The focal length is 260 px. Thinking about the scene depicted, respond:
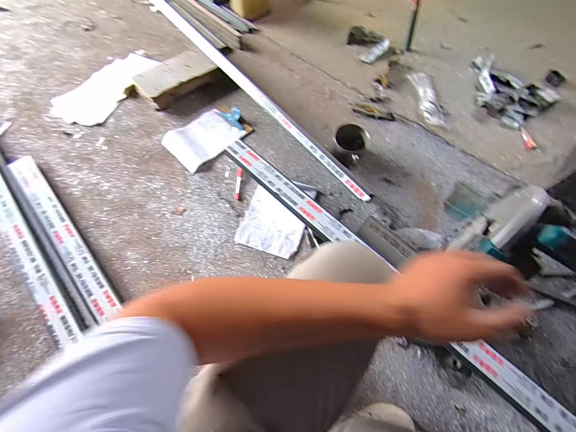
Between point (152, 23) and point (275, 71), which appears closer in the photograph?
point (275, 71)

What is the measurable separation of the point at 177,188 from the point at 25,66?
103.4 cm

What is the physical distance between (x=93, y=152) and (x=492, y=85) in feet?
5.559

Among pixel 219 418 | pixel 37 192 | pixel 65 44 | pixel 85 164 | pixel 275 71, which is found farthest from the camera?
pixel 65 44

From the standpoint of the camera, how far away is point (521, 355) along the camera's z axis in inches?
28.21

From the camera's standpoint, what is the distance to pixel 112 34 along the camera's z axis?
1.346 m

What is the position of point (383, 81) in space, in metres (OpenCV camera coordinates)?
(0.441, -0.624, 1.206)

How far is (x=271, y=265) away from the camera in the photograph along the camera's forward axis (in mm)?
839

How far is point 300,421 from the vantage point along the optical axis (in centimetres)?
31.3

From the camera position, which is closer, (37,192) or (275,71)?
(37,192)

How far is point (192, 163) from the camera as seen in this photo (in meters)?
1.011

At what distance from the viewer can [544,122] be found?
103.7 centimetres

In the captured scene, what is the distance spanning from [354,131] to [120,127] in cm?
95.4

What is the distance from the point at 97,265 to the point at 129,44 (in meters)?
1.171

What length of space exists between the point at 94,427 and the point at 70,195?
1058 millimetres

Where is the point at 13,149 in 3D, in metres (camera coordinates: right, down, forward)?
(-1.063, -0.259, 1.011)

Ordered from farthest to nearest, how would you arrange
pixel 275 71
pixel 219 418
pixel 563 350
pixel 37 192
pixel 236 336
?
pixel 275 71
pixel 37 192
pixel 563 350
pixel 219 418
pixel 236 336

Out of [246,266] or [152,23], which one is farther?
[152,23]

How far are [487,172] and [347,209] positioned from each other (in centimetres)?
54.9

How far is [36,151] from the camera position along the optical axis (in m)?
1.019

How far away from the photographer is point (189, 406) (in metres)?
0.299

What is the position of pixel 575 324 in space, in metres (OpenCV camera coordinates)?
(0.818, 0.308, 0.743)

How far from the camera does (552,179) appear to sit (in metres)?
0.889
